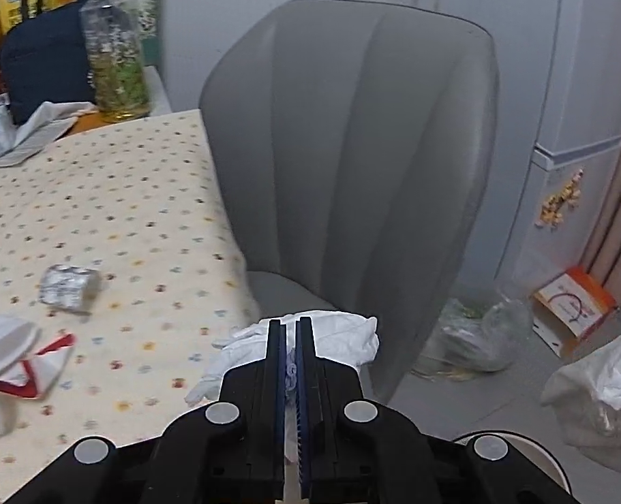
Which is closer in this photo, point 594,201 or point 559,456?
point 559,456

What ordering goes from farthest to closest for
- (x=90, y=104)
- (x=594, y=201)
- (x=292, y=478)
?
(x=594, y=201) → (x=90, y=104) → (x=292, y=478)

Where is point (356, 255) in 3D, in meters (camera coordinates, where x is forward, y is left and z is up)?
(0.620, -0.068, -0.005)

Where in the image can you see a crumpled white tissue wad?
(341, 334)

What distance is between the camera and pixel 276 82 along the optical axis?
615 millimetres

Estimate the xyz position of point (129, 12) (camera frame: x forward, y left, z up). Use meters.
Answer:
(0.488, 0.256, 0.341)

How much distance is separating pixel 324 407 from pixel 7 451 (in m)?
0.230

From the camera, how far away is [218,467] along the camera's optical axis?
69 mm

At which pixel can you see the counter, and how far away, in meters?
(80, 225), 0.363 meters

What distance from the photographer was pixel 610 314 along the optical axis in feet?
3.900

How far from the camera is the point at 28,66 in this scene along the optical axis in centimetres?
52.1

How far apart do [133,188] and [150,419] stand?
27.5 centimetres

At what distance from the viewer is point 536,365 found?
1.080 meters

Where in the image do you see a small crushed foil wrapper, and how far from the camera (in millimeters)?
[69, 285], 267 millimeters

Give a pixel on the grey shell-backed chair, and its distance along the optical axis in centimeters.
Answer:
[354, 157], 58.1 centimeters

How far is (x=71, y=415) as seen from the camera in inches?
8.41

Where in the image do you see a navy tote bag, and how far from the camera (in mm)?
(43, 61), 526 mm

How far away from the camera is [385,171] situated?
0.539 m

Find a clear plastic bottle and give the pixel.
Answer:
[115, 61]

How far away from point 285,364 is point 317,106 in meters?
0.551

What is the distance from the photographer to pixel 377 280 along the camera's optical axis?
578 millimetres

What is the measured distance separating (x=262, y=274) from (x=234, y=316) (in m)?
0.463

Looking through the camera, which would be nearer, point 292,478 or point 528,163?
point 292,478
